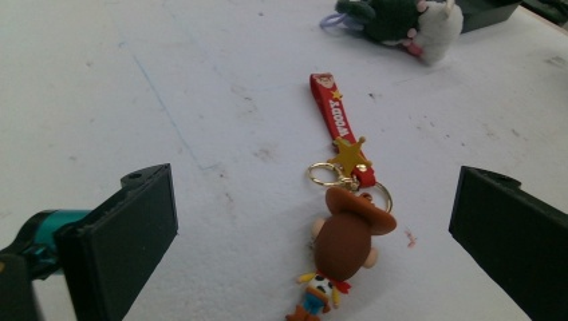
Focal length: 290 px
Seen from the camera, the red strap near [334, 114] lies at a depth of twenty-two centimetres.
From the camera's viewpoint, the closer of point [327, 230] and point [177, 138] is point [327, 230].
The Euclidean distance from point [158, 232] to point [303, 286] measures nine centimetres.
